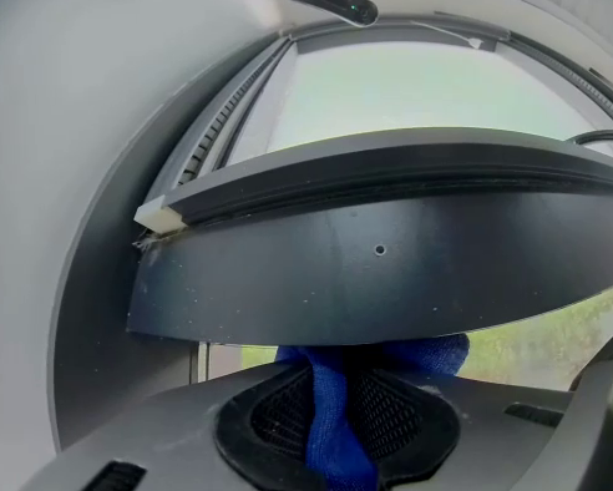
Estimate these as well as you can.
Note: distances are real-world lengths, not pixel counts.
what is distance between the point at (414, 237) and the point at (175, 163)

About 0.17 metres, straight-line.

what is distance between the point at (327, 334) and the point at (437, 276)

About 0.05 metres, straight-line.

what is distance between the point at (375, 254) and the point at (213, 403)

About 0.08 metres, straight-line.

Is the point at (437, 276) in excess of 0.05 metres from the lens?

Yes.

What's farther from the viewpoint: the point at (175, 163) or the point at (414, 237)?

I'd go with the point at (175, 163).

